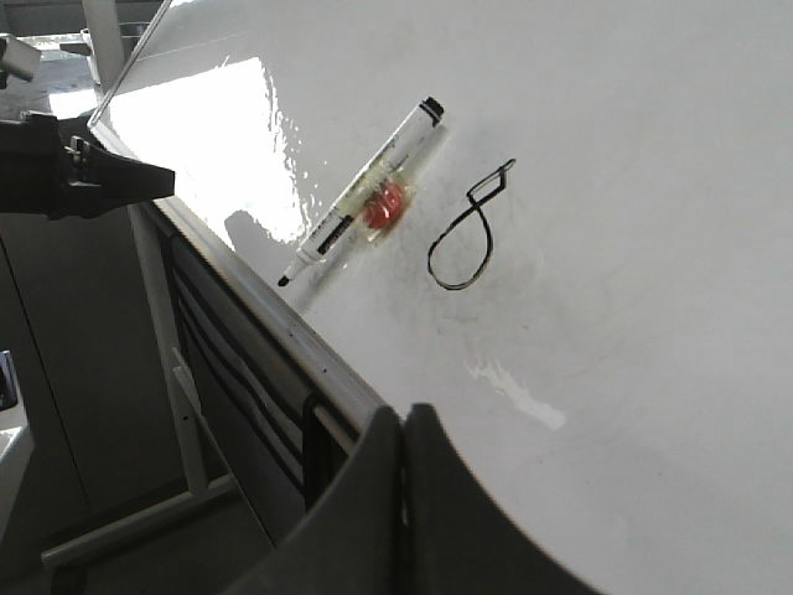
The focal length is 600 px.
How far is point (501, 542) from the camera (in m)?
0.07
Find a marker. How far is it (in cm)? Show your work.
Location: (414, 130)
Endpoints: (281, 286), (438, 102)
Apparent size = sqrt((438 - 281)**2 + (286 - 102)**2) = 242 px
True size ~ 15.1 cm
Depth = focal length * true size / apparent size = 600 * 15.1 / 242 = 37.4 cm
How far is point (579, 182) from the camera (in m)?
0.28
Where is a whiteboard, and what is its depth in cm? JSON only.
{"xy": [607, 378], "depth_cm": 23.5}
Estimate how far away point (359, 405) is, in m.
0.31
